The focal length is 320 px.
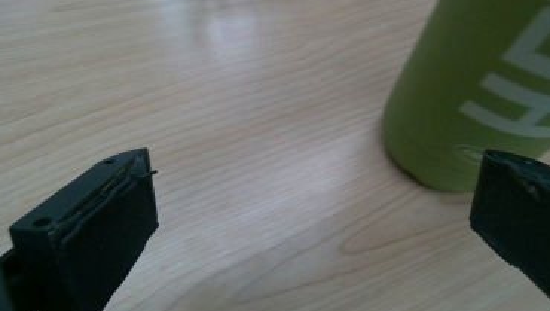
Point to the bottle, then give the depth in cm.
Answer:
(500, 73), 10.3 cm

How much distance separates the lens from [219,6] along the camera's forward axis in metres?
0.23

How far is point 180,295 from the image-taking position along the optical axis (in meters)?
0.13

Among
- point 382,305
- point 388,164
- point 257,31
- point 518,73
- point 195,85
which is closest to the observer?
point 518,73

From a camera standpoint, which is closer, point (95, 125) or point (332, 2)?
point (95, 125)

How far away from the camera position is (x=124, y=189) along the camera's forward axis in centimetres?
7.6

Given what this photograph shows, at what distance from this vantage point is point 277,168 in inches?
6.50

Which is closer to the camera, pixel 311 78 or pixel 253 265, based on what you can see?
pixel 253 265

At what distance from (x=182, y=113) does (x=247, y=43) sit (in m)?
0.07

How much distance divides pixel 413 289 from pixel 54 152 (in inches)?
7.26

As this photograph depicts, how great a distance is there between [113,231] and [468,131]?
0.411 feet

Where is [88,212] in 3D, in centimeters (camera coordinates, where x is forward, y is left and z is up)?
(6.4, 3.7, -1.1)

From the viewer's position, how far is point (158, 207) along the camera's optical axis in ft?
0.50

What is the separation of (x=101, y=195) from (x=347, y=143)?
13.2 cm

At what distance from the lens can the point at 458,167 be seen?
0.14 metres

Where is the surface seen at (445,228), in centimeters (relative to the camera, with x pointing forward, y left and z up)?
(15.2, -8.1, -3.5)

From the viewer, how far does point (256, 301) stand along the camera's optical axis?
13.2cm

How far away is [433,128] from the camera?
0.443 feet
